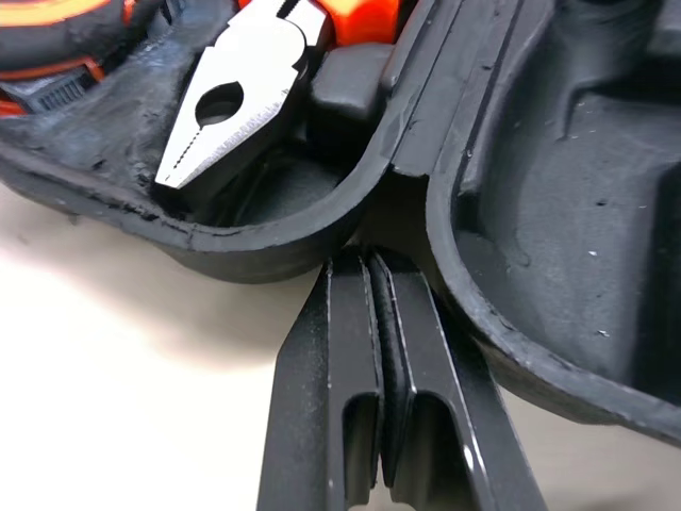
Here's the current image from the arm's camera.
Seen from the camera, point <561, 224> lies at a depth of 4.0 inches.
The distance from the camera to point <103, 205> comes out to 3.0 inches.
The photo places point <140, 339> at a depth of 3.9 inches.
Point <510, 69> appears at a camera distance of 3.7 inches.
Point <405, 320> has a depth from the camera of 2.6 inches.
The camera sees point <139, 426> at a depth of 3.6 inches.
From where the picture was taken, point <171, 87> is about 3.8 inches away.
